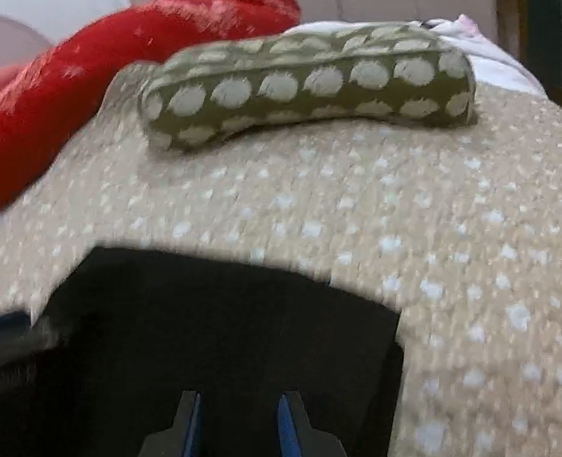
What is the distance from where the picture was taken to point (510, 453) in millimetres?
126

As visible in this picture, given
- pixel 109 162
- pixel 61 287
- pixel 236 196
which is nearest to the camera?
pixel 61 287

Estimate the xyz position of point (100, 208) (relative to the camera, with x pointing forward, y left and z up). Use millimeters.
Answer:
(382, 200, 30)

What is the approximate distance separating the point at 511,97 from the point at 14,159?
779 millimetres

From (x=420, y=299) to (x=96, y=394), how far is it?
187 millimetres

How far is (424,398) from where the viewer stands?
15.9cm

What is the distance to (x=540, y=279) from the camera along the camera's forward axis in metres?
0.201

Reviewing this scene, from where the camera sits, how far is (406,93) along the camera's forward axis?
369 mm

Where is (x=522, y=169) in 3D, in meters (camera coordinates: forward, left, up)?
(0.308, -0.238, 0.071)

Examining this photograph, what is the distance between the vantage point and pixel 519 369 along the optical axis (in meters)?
0.159

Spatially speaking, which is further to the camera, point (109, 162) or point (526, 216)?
point (109, 162)

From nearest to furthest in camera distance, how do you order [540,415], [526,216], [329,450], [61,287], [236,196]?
[329,450]
[540,415]
[61,287]
[526,216]
[236,196]

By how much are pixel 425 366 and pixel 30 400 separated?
0.210m

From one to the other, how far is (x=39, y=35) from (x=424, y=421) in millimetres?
2017

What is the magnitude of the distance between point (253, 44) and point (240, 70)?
0.140 metres

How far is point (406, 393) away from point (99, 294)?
0.175 metres

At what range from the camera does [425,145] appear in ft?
1.192

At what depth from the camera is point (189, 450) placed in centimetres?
7.9

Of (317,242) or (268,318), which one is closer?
(268,318)

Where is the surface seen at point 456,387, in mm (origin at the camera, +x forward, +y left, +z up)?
(159, -91, -74)

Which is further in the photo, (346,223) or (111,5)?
(111,5)

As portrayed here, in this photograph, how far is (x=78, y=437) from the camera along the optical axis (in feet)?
0.438

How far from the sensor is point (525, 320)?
0.594ft
